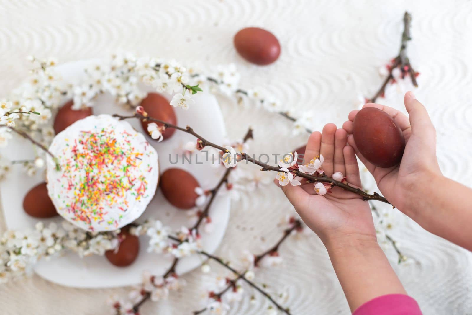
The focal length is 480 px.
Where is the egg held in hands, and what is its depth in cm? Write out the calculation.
Pixel: (378, 137)
Opposite edges: (361, 109), (395, 165)
Apparent size = √((395 − 361)² + (165 − 109)²) = 66 px
Real size ≈ 5.7 cm
Distance = focal length × real size ÷ apparent size = 480 × 5.7 ÷ 66 = 41.5 cm
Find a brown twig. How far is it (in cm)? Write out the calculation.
Pixel: (260, 163)
Opposite edges: (114, 114), (386, 201)
Apparent size = √((386 − 114)² + (201 − 114)²) = 286 px
Real size ≈ 24.8 cm
Distance = focal length × real size ÷ apparent size = 480 × 24.8 ÷ 286 = 41.6 cm
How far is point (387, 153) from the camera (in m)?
0.423
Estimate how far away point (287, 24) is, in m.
0.598
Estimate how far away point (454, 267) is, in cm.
55.5
